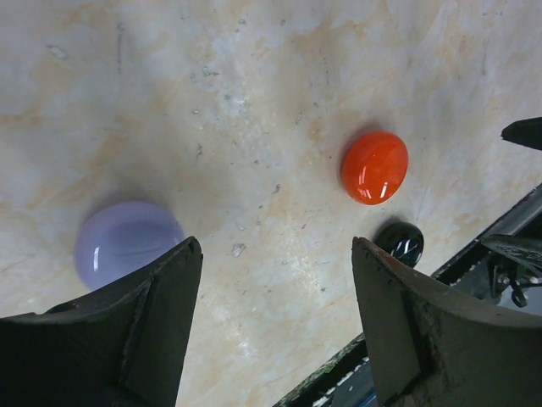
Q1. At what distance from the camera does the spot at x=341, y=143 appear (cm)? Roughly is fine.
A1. 21 cm

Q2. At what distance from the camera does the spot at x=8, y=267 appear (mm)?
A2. 142 mm

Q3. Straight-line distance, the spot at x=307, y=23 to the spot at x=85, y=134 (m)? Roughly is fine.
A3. 0.12 m

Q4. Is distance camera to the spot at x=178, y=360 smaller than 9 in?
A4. yes

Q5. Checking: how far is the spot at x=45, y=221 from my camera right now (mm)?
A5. 143 mm

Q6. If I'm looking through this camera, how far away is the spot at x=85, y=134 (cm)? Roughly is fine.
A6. 14 cm

